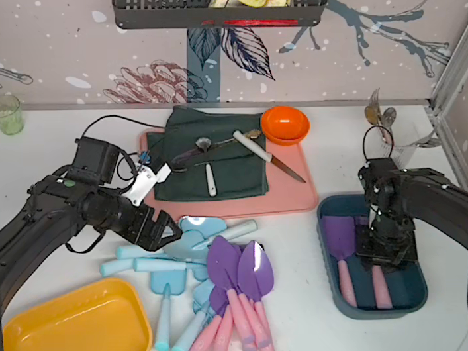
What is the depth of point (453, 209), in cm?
60.0
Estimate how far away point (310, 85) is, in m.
1.242
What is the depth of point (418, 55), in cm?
120.3
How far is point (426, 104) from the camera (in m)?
1.257
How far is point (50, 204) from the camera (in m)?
0.606
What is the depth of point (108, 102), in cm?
128.0
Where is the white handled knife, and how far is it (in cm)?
(256, 150), 112.0 cm
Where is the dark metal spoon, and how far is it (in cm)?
(201, 144), 115.2 cm
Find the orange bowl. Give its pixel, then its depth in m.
(280, 124), 1.129 m
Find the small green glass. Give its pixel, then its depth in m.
(4, 109), 1.186 m
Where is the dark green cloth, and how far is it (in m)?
(224, 153), 1.126 m
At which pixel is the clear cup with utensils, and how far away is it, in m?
(384, 119), 1.029 m
